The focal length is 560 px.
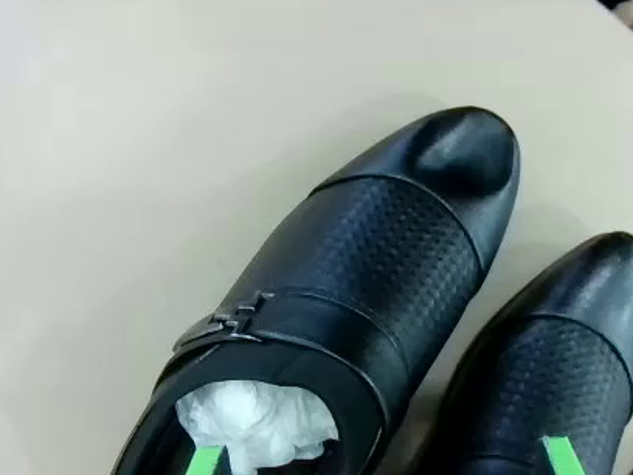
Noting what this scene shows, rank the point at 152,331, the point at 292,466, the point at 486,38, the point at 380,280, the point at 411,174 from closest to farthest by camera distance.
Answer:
the point at 292,466
the point at 380,280
the point at 411,174
the point at 152,331
the point at 486,38

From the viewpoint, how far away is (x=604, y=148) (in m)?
0.29

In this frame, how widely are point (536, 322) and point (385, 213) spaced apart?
0.08m

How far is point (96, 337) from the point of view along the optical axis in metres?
0.25

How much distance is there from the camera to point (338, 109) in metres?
0.29

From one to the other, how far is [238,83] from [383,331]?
16.3cm

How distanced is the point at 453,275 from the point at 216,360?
101mm

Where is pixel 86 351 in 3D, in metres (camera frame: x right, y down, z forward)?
(-0.110, 0.052, 0.250)

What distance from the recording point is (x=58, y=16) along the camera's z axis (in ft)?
0.96

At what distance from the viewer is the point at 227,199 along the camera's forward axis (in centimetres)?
27.2

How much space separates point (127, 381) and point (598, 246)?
0.759 feet

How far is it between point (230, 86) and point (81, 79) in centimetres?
8.4

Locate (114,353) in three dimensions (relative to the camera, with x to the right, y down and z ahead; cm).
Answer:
(-9.6, 5.2, 25.1)

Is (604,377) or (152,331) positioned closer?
(604,377)

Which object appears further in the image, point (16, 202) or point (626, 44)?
point (626, 44)

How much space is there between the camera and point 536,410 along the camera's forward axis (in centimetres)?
19.7

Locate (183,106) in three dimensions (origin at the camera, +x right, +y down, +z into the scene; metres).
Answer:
(-0.069, -0.068, 0.283)

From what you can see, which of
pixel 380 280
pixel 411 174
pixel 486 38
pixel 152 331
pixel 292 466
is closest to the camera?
pixel 292 466

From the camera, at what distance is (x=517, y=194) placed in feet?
0.93

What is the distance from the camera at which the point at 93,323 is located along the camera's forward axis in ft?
0.83

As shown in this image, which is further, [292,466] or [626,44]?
[626,44]

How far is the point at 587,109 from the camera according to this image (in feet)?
0.98

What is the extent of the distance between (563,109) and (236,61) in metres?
0.18
